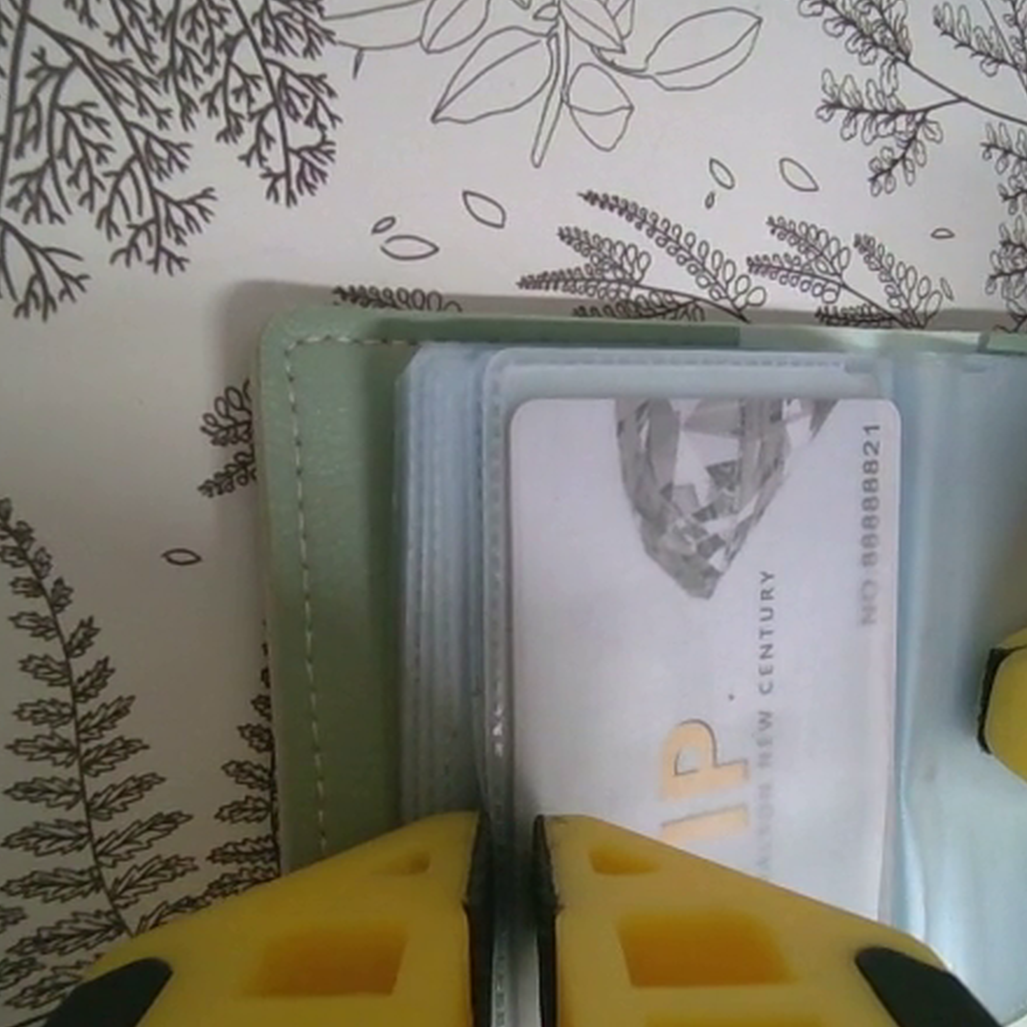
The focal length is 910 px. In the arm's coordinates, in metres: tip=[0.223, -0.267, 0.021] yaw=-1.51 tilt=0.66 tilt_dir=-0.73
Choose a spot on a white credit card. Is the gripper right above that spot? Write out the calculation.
White credit card: pixel (706, 547)
Spot straight below the gripper: (510, 857)
Error right in the picture ≈ 0.024 m
Error up in the picture ≈ 0.031 m
Picture right, in the arm's axes = (cos(yaw), sin(yaw)) = (cos(-1.51), sin(-1.51)) = (0.061, -0.998)
Picture up, in the arm's axes = (-sin(yaw), cos(yaw)) = (0.998, 0.061)
Move = error right × picture right + error up × picture up = 0.024 × (0.061, -0.998) + 0.031 × (0.998, 0.061) = (0.032, -0.022) m
Goal = tip + move = (0.223, -0.267) + (0.032, -0.022) = (0.255, -0.289) m
Distance to move = √(0.032² + (-0.022)²) = 0.039 m
Lined up (within 0.02 m)? 0.039 ≥ 0.02, so no
